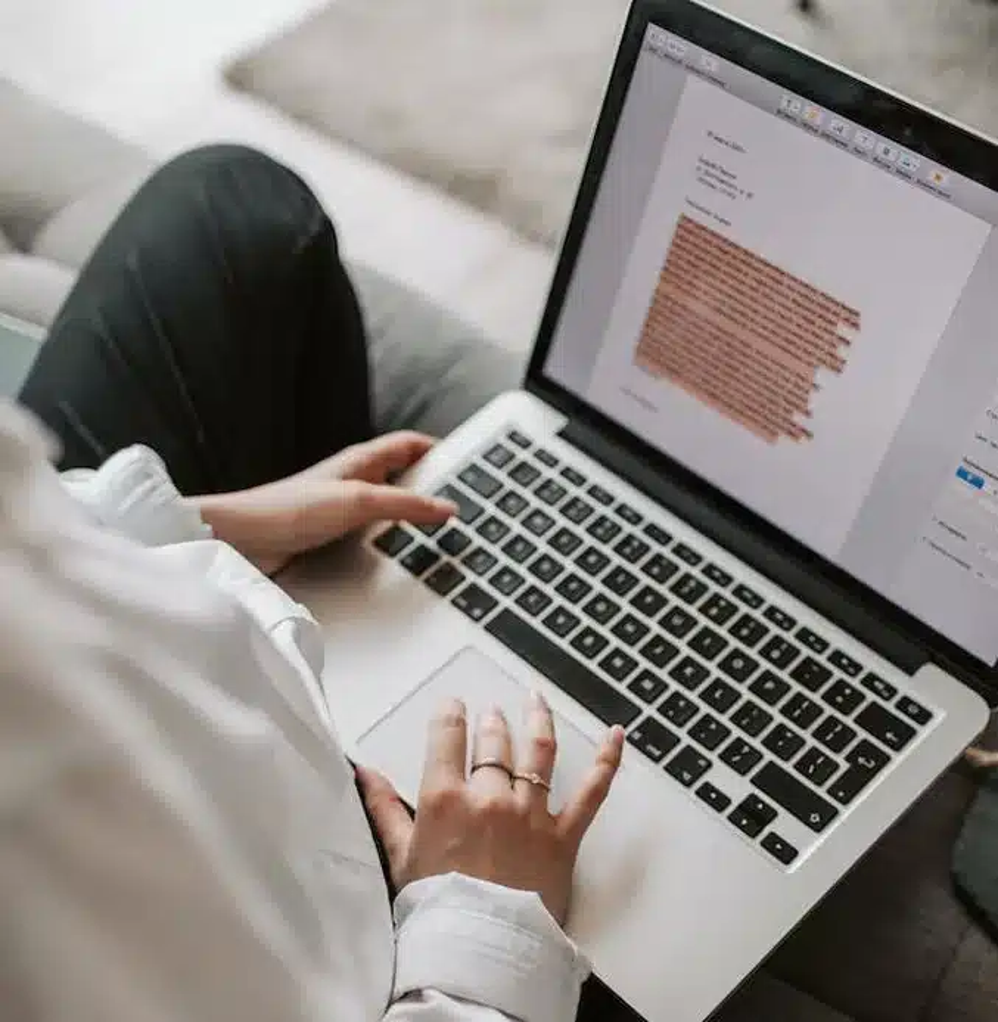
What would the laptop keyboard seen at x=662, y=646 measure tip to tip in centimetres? 26.1cm
